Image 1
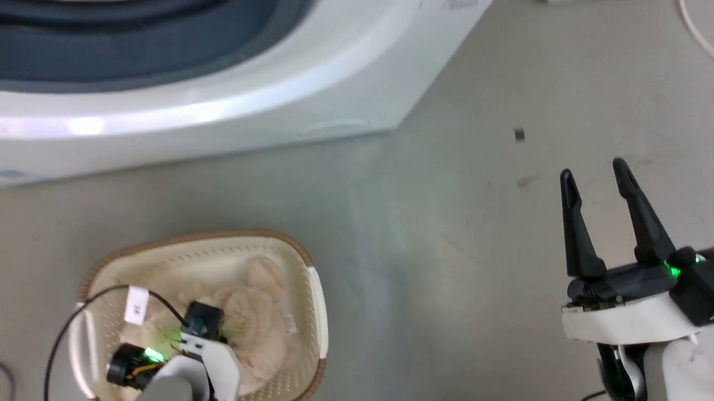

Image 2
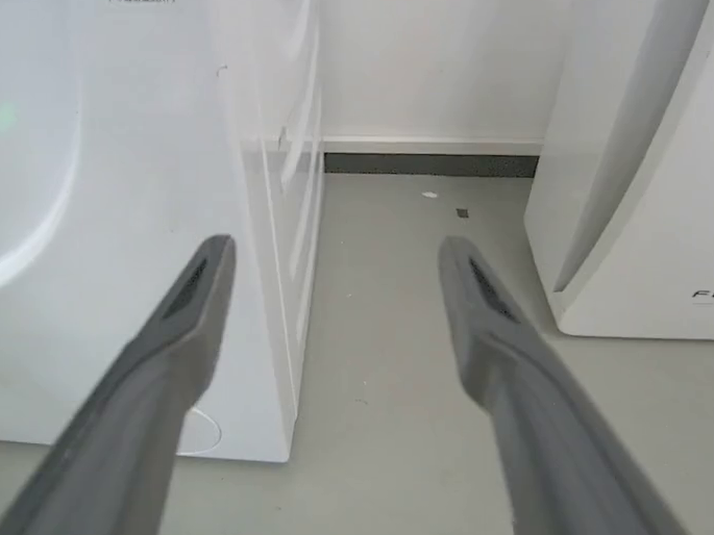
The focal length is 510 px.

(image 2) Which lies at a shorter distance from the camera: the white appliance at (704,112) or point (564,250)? Of the two, the white appliance at (704,112) and point (564,250), the one nearest the camera is the white appliance at (704,112).
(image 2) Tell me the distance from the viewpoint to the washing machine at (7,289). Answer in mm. The depth of the washing machine at (7,289) is 329 mm.
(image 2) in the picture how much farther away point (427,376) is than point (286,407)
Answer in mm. The additional distance from the camera to point (427,376), beyond point (286,407), is 150 mm.
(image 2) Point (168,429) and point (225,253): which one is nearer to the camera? Weighing point (168,429) against point (225,253) for camera distance, the nearer is point (168,429).
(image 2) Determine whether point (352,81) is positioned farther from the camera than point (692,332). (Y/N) Y
